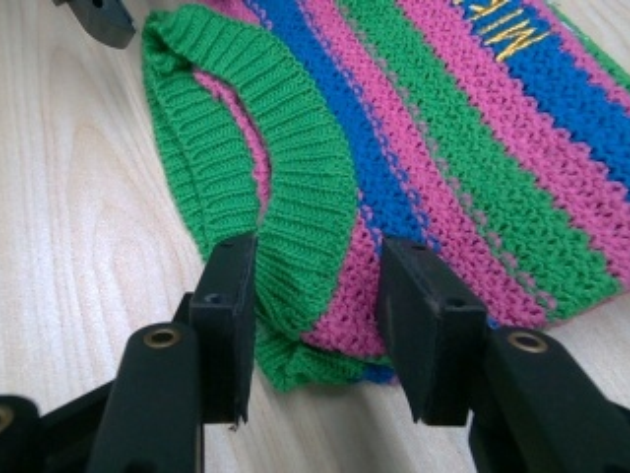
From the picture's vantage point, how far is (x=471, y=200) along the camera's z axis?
10.2 cm

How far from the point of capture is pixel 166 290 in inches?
4.88

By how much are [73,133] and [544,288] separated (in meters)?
0.153

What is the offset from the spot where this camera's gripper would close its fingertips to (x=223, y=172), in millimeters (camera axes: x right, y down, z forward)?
(-24, -25, 8)

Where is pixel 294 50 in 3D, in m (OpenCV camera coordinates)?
(-0.007, -0.062, 0.142)

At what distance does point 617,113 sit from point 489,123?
0.084 feet

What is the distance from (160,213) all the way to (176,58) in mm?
60

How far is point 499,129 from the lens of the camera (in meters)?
0.108

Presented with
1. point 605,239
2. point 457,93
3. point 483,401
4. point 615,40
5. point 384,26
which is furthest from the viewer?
point 615,40

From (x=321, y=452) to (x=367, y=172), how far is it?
71 mm

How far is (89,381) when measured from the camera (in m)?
0.113

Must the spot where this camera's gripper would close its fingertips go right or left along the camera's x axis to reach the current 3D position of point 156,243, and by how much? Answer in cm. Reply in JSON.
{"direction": "left", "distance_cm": 4.8}

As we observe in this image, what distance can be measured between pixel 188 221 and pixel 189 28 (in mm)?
75

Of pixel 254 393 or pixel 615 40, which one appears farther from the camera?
pixel 615 40

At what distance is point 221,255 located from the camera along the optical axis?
0.084 metres

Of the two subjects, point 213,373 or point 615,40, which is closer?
point 213,373

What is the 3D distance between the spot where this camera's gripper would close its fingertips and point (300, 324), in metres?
0.023

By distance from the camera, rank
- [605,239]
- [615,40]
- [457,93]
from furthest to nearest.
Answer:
1. [615,40]
2. [457,93]
3. [605,239]

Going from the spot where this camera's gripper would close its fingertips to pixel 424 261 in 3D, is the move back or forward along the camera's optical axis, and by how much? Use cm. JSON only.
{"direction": "back", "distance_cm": 2.8}

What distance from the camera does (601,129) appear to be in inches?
3.99

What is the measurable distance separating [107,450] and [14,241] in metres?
0.115

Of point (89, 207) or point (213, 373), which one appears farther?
point (89, 207)

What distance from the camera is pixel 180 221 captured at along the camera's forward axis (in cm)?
13.3

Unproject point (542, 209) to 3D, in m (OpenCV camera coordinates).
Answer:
(0.049, -0.006, 0.098)

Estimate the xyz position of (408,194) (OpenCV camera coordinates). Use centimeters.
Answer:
(2.2, -1.0, 10.4)

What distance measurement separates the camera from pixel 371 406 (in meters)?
0.112

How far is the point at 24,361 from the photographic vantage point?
115 mm
